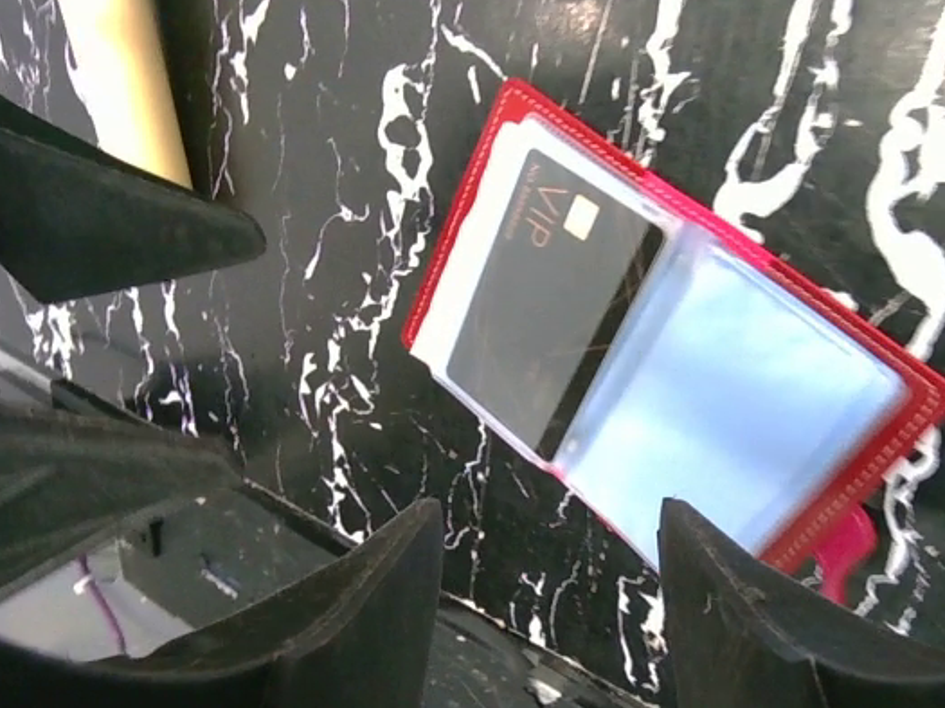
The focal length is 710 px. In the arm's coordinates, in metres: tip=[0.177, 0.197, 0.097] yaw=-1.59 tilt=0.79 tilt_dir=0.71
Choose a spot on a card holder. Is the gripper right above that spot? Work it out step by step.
Card holder: at (641, 352)
Going straight down, the gripper lands at: (689, 429)
Gap right in the image ≈ -0.016 m
Gap up in the image ≈ 0.021 m
Image right, in the arm's axes = (cos(yaw), sin(yaw)) = (cos(-1.59), sin(-1.59)) = (-0.019, -1.000)
Image up, in the arm's axes = (-sin(yaw), cos(yaw)) = (1.000, -0.019)
Move = gap right × image right + gap up × image up = -0.016 × (-0.019, -1.000) + 0.021 × (1.000, -0.019) = (0.021, 0.016) m
New position = tip + move = (0.177, 0.197) + (0.021, 0.016) = (0.198, 0.213) m
Length of the move = √(0.021² + 0.016²) = 0.026 m
Lined up (within 0.02 m)? 0.026 ≥ 0.02, so no
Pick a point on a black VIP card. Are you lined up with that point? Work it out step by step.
Black VIP card: at (575, 253)
Going straight down, the gripper lands at: (689, 429)
Gap right in the image ≈ -0.040 m
Gap up in the image ≈ 0.048 m
Image right, in the arm's axes = (cos(yaw), sin(yaw)) = (cos(-1.59), sin(-1.59)) = (-0.019, -1.000)
Image up, in the arm's axes = (-sin(yaw), cos(yaw)) = (1.000, -0.019)
Move = gap right × image right + gap up × image up = -0.040 × (-0.019, -1.000) + 0.048 × (1.000, -0.019) = (0.049, 0.039) m
New position = tip + move = (0.177, 0.197) + (0.049, 0.039) = (0.226, 0.236) m
Length of the move = √(0.049² + 0.039²) = 0.063 m
Lined up (within 0.02 m)? 0.063 ≥ 0.02, so no
